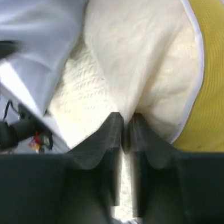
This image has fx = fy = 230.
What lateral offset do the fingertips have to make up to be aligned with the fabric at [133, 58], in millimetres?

6 mm to the right or so.

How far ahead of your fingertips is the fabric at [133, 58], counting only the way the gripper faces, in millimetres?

The fabric at [133, 58]: 18 mm.

